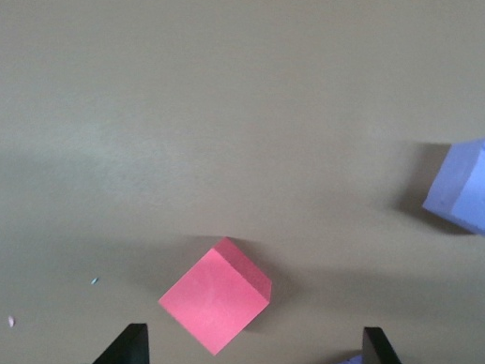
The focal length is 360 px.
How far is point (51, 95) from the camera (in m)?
0.323
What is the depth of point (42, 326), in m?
0.338
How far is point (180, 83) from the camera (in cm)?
32.0
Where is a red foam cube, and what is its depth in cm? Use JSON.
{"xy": [224, 290], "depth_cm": 27.1}
